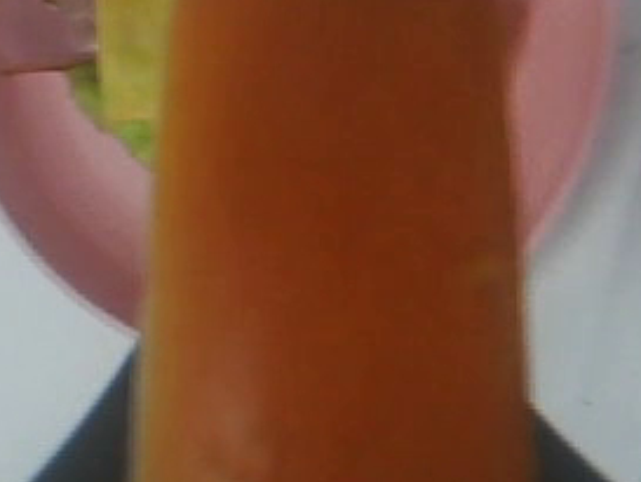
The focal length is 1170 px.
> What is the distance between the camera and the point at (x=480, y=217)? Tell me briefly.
Maybe 6.3cm.
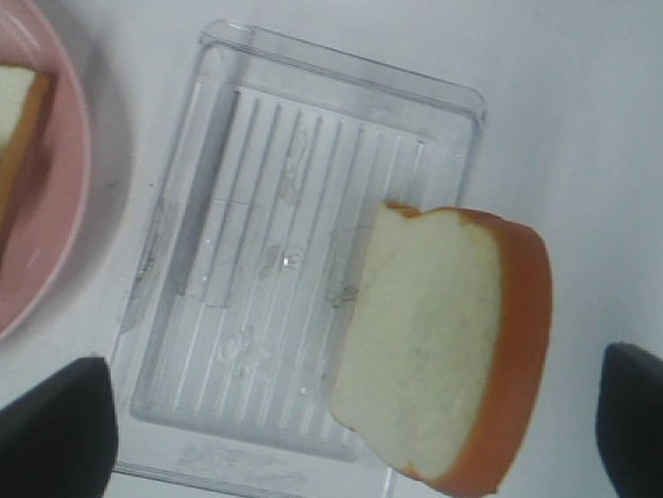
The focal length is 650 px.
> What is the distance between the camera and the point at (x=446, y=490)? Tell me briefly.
Maybe 22.0cm.
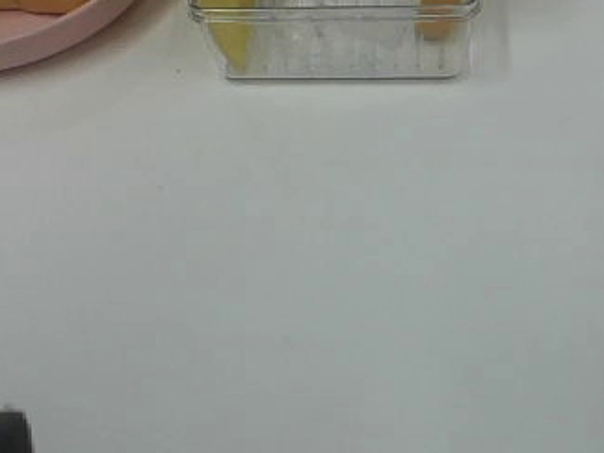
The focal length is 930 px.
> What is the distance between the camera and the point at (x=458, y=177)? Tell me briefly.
Maybe 40.8cm.
